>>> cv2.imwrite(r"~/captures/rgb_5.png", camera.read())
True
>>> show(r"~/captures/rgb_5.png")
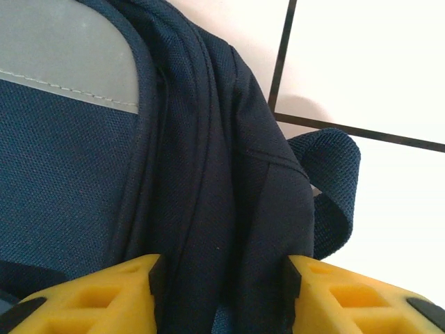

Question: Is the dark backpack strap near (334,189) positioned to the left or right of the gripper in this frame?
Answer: Right, that's it.

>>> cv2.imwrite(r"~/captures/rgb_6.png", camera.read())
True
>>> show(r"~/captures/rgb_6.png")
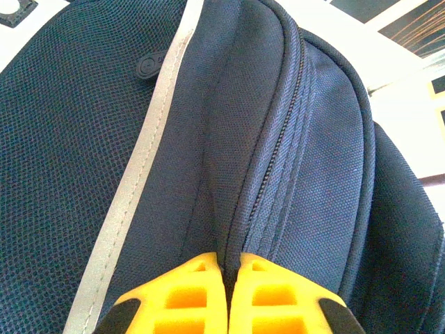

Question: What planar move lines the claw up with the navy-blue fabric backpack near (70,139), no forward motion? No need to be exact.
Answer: 70 millimetres to the left and 29 millimetres up to line up with the navy-blue fabric backpack near (70,139).

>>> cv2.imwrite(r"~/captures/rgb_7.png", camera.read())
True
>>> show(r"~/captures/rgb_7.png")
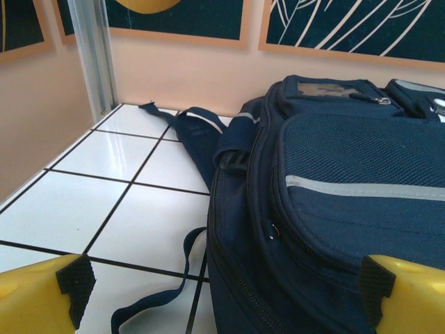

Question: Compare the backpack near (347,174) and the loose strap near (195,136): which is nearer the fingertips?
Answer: The backpack is the closer one.

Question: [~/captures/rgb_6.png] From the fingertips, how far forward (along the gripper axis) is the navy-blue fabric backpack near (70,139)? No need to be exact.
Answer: 48 millimetres or so.

